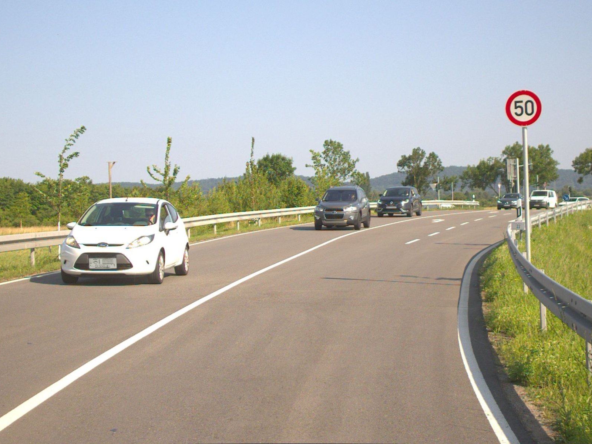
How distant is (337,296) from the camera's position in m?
18.6

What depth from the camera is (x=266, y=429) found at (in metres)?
8.29

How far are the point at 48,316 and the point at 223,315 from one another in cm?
215

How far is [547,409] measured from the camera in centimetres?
928

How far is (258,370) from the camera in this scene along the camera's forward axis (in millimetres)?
10978

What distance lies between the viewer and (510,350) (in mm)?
12419

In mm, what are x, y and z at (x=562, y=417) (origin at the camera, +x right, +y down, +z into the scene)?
(1861, 1359, 8872)

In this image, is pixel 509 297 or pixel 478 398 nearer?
pixel 478 398

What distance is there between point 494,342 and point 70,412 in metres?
5.82

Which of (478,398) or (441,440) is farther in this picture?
(478,398)

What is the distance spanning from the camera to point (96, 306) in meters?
16.8

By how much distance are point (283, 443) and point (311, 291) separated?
39.7 ft

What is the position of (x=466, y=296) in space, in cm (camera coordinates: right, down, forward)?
(253, 110, 1882)

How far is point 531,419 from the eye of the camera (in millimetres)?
8898

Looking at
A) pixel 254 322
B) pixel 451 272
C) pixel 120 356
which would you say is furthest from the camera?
pixel 451 272

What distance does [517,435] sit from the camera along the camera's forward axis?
322 inches

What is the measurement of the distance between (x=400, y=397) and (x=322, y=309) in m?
7.09

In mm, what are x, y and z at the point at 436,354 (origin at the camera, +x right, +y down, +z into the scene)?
(1335, 1251, 12058)

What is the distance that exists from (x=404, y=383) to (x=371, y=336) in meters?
3.37

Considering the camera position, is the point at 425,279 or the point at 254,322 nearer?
the point at 254,322

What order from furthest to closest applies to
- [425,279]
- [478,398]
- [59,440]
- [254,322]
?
[425,279], [254,322], [478,398], [59,440]

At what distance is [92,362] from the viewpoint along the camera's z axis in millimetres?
11338

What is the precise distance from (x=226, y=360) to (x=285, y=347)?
1089 millimetres
